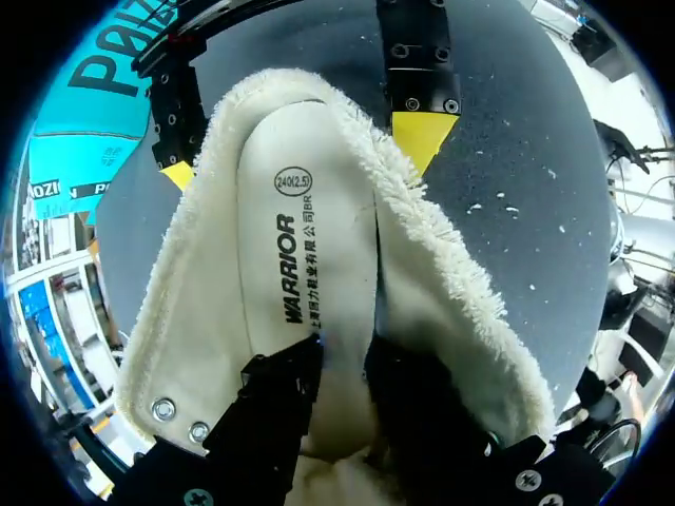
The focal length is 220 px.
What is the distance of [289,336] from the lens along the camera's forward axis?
0.337 ft

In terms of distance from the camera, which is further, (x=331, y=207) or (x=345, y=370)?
(x=345, y=370)

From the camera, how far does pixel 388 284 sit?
0.278 feet

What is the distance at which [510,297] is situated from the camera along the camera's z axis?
9.3cm

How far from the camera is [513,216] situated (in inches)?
3.35

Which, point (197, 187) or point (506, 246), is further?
point (506, 246)

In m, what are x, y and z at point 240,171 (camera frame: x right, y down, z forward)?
(-0.047, -0.040, 0.089)

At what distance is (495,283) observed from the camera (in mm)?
93

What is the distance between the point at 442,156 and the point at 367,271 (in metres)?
0.063

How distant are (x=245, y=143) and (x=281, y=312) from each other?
8.0cm

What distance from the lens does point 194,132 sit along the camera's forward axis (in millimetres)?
67

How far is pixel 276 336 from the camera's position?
105mm

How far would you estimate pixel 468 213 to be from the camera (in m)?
0.091

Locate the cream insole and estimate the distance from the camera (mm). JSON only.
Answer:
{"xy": [307, 211], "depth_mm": 84}

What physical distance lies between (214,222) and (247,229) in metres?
0.017

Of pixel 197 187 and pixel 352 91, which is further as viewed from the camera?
pixel 352 91

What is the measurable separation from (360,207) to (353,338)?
0.056 meters

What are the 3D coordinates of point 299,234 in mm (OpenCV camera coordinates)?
(-18, -10, 88)
